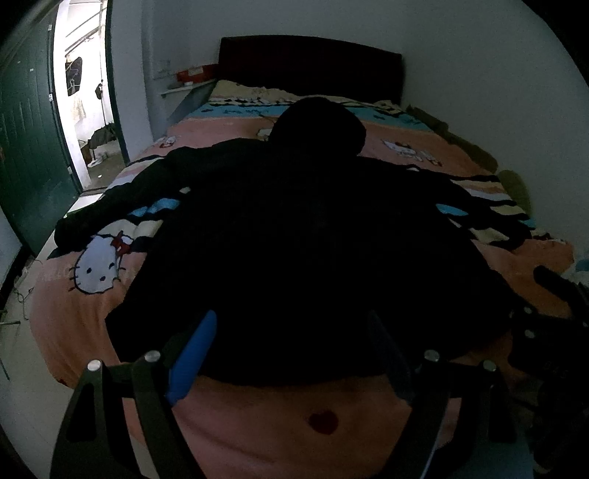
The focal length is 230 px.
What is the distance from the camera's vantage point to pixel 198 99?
4.402 ft

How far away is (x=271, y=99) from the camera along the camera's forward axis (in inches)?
51.94

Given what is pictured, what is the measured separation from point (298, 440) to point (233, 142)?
605 millimetres

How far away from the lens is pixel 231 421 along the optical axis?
0.601 feet

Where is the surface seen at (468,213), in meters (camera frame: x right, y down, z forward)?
(0.420, -0.081, 0.411)

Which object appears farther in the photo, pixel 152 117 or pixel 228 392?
pixel 152 117

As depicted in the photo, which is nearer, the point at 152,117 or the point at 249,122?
the point at 249,122

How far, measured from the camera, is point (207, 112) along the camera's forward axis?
1112 millimetres

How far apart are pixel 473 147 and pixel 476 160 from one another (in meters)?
0.07

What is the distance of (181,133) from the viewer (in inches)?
30.48

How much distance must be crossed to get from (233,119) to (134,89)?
30.60 inches

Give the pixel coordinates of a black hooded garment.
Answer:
[302, 235]

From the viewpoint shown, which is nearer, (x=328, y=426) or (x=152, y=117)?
(x=328, y=426)

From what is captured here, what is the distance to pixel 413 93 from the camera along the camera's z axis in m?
1.26

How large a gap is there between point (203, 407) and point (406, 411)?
232 mm

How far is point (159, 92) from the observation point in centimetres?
105.8

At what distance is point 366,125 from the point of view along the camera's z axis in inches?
39.94

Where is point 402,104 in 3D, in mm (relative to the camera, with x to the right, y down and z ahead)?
(939, -1212, 1463)

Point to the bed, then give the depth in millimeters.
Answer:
(257,423), 184 millimeters
